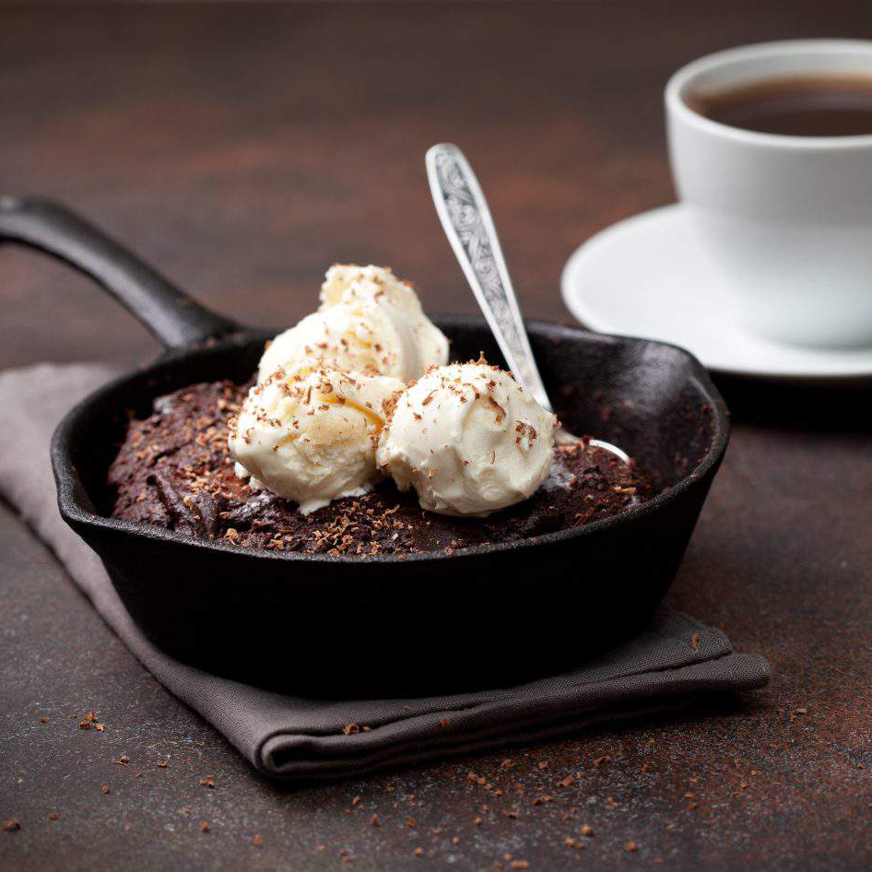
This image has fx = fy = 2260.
> If you stretched a string from the cast iron skillet located at <392, 590> straight to the brown cloth napkin located at <319, 723>, how long would it be?
I get 0.036 m.
> what is distance of the cast iron skillet to the camera
Somewhere near 0.480 m.
> In terms of distance to the camera, which is greater: the brown cloth napkin located at <319, 723> or the silver spoon?
Farther: the silver spoon
